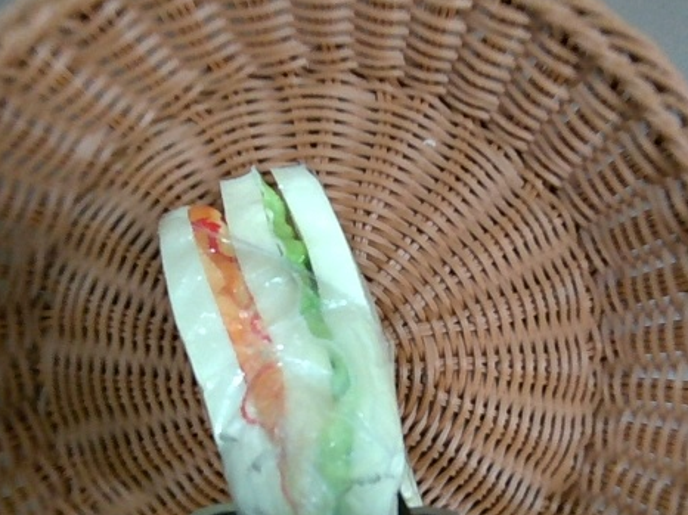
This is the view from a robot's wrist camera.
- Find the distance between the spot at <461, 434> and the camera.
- 211 mm
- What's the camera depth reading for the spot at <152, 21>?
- 190 mm
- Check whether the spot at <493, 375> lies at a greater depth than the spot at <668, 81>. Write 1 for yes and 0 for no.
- 1
